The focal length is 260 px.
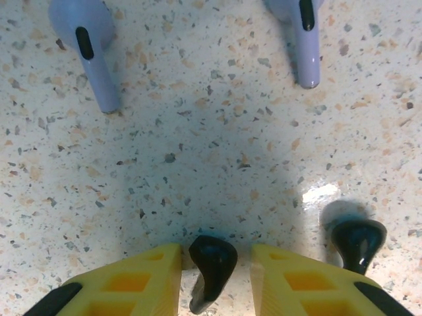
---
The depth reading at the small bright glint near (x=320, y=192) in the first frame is 86 mm.
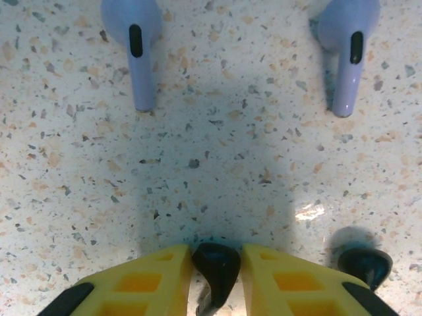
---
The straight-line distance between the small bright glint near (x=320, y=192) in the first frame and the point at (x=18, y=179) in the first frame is 104 mm.
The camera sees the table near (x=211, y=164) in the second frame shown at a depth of 86 mm.
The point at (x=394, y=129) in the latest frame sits 82 mm from the camera.
